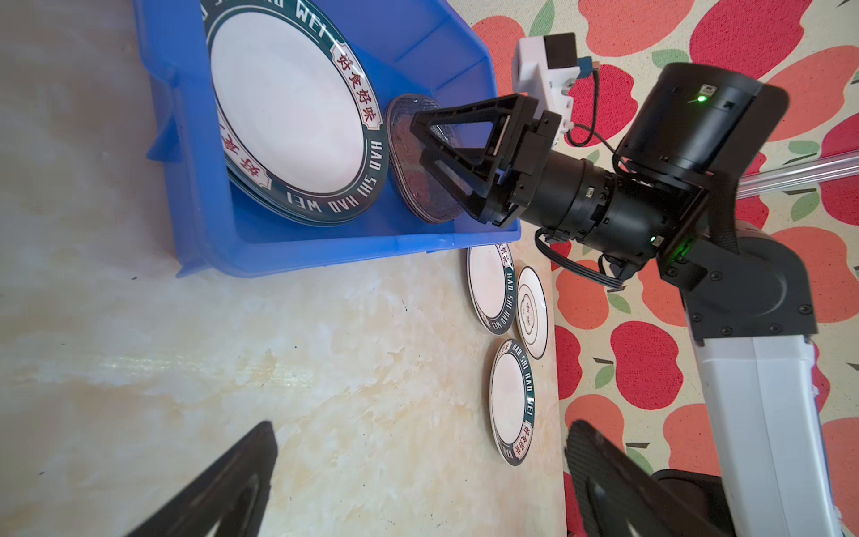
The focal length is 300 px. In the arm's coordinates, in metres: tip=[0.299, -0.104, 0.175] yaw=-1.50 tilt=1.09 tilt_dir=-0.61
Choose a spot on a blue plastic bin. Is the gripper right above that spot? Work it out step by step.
Blue plastic bin: at (418, 49)
Going straight down, the gripper lands at: (220, 399)
Gap right in the image ≈ 0.130 m
Gap up in the image ≈ 0.355 m
Image right, in the arm's axes = (cos(yaw), sin(yaw)) = (cos(-1.50), sin(-1.50)) = (0.071, -0.997)
Image up, in the arm's axes = (-sin(yaw), cos(yaw)) = (0.997, 0.071)
Move = gap right × image right + gap up × image up = 0.130 × (0.071, -0.997) + 0.355 × (0.997, 0.071) = (0.363, -0.104) m
Target = tip + move = (0.299, -0.104) + (0.363, -0.104) = (0.662, -0.208) m
Distance to move = √(0.363² + (-0.104)²) = 0.378 m
Lined up (within 0.02 m)? 0.378 ≥ 0.02, so no
